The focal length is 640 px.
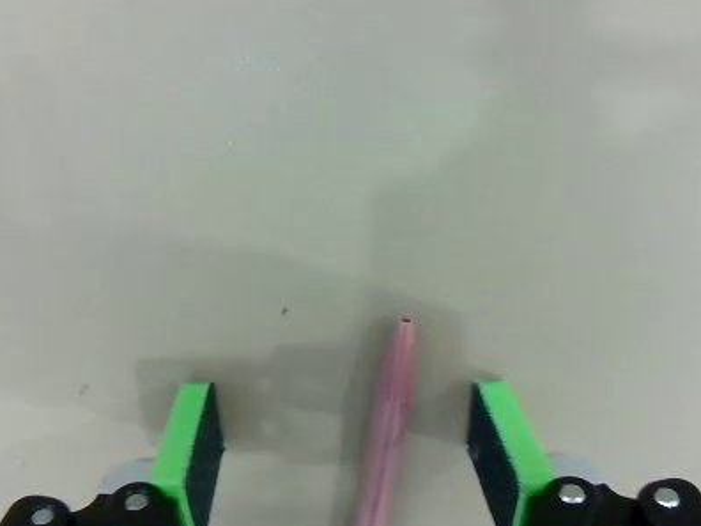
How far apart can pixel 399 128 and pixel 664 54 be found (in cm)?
6.0

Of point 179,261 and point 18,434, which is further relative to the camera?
point 18,434

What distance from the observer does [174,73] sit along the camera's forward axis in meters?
0.126

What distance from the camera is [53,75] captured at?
0.126 meters

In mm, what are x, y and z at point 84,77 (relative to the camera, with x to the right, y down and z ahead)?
(-58, -40, 127)

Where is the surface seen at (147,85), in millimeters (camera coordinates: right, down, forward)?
(-43, -37, 127)

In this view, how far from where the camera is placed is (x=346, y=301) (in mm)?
145

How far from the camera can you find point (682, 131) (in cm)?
12.8

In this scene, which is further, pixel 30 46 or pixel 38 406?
pixel 38 406

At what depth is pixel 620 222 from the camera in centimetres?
13.6

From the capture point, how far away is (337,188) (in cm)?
13.5

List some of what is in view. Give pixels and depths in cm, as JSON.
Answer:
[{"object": "pinkish pen", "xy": [381, 468], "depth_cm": 15.7}]

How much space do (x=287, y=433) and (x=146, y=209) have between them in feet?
0.218

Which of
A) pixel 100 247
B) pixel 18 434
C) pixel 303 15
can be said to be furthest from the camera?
pixel 18 434

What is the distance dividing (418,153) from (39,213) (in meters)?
0.088

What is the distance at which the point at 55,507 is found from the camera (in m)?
0.096

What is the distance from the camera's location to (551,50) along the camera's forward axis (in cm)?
12.2

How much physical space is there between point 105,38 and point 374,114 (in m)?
0.060
